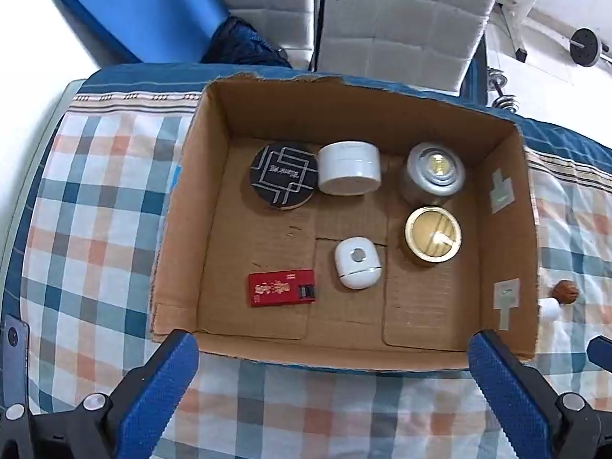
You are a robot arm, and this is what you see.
- Which direction, right or left, is a sideways-moving arm going if it passes over the black round disc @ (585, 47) before the small red packet @ (286, 286)?
= left
- Which of the black round disc or the walnut could a straight wire from the camera reach only using the longer length?
= the black round disc
- Sweeping your eyes left to right across the picture, which one do you see second, the small red packet @ (286, 286) or the walnut?
= the walnut
- If the image is read out row by row starting from the top, is the black round disc reached before the small red packet @ (286, 286)?
= yes
